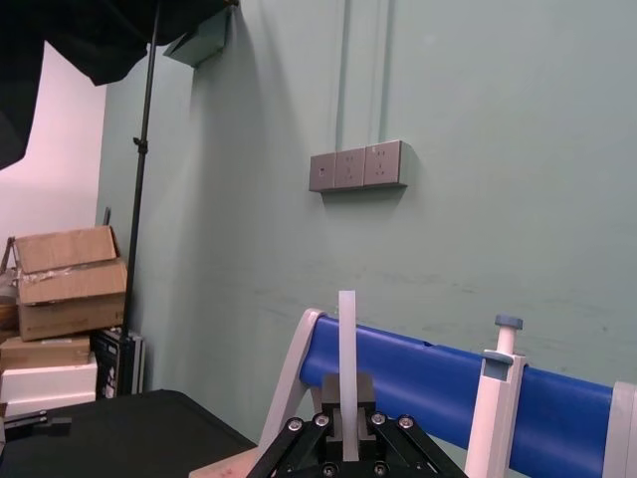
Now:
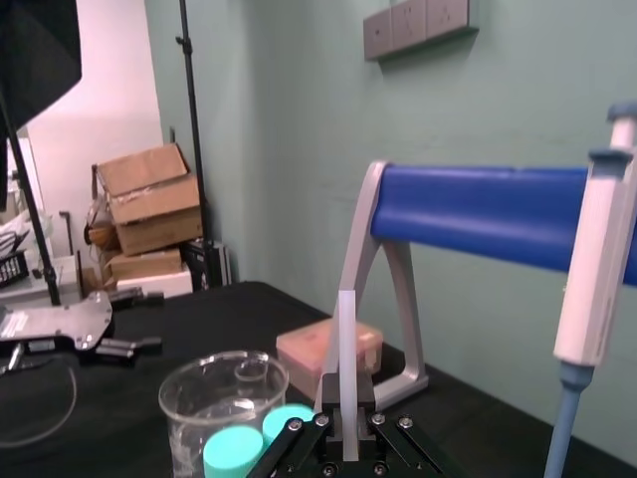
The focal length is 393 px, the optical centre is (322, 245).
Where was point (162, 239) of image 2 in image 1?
[72, 325]
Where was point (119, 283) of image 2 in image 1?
[7, 372]
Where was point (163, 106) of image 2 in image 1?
[104, 186]
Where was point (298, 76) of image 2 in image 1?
[245, 189]
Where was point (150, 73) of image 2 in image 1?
[97, 153]
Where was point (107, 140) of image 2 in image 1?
[33, 211]
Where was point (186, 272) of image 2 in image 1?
[92, 364]
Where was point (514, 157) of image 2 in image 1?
[431, 299]
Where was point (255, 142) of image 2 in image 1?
[194, 240]
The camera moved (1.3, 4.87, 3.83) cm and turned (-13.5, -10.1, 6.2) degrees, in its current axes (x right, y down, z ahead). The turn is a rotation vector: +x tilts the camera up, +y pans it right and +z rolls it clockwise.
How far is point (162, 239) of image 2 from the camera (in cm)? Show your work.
In image 1: (72, 325)
Lens distortion: small
Corrected for the turn = (72, 325) rotated by (13.5, 10.1, -6.2) degrees = (169, 249)
Disparity in y = 249 - 239 = 10 px
Pixels from centre = 249 - 245 = 4 px
Depth = (focal length * move down - pixels from centre * move ahead) / disparity = (393 * 4.87 - 4 * 3.83) / 10 = (1913.91 - 15.32) / 10 = 1898.59 / 10 = 189.9 cm
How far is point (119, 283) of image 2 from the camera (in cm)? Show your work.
In image 1: (7, 372)
Lens distortion: small
Corrected for the turn = (7, 372) rotated by (13.5, 10.1, -6.2) degrees = (128, 292)
Disparity in x = 128 - 119 = 9 px, too small to triangulate
Estimated depth ≈ 171.1 cm
